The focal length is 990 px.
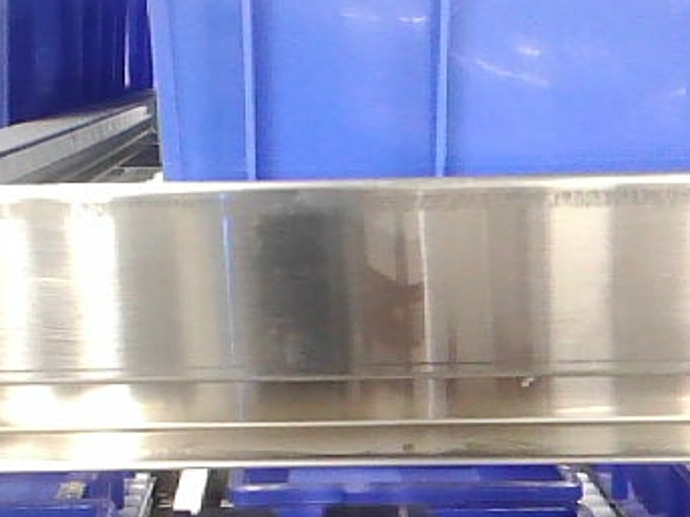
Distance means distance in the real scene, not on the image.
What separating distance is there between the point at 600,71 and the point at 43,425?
226 millimetres

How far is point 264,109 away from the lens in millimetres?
349

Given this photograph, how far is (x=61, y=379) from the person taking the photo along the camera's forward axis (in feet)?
1.102

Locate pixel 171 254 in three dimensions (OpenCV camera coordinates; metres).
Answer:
(-0.057, -0.001, 0.326)

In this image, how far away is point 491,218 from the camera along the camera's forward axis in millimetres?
328

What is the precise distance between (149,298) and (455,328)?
10.2 cm

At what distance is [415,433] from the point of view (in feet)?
1.133

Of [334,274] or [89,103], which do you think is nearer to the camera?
[334,274]

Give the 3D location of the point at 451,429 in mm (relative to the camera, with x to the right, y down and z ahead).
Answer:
(37, 59, 346)

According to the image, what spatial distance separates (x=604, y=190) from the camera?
0.327 metres

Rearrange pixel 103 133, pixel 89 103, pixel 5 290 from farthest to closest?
pixel 89 103 > pixel 103 133 > pixel 5 290

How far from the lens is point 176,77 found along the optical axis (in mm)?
349

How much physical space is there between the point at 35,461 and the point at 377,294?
0.134 meters

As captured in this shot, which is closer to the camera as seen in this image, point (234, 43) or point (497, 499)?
point (234, 43)

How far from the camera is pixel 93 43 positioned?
0.822 metres

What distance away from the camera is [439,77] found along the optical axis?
0.345 metres

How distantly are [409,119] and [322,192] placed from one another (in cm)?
4.7

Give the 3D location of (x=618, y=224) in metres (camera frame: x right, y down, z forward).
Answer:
(0.087, -0.011, 0.330)

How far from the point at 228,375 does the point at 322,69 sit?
0.110 meters

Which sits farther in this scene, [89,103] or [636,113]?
[89,103]

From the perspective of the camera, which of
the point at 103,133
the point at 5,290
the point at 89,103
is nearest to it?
the point at 5,290

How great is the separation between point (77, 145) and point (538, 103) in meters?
0.322

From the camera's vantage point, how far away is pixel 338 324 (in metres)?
0.334
